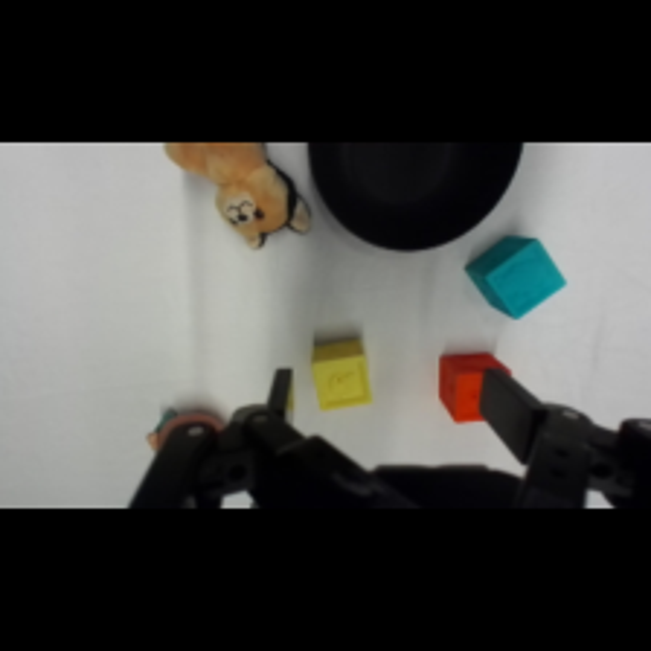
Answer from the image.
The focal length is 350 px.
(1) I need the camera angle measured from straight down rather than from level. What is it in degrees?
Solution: 17°.
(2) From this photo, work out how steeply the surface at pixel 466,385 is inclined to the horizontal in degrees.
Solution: 1°.
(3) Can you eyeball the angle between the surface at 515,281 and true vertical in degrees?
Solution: 89°.
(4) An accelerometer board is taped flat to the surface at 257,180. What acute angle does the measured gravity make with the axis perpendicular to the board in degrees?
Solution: 22°.
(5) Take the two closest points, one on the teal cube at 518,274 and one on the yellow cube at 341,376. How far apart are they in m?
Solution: 0.129 meters.
